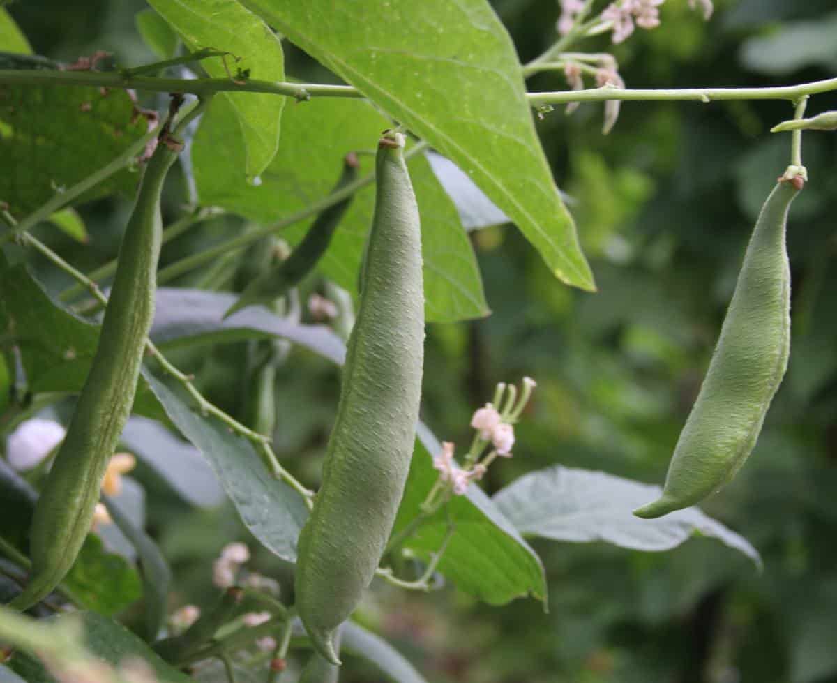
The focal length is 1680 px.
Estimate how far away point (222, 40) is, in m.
0.377
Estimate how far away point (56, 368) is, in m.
0.468
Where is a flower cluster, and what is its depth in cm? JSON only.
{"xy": [484, 438], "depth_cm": 44.7}
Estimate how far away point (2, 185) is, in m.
0.474
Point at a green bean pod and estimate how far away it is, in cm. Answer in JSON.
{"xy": [367, 414], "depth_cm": 35.9}
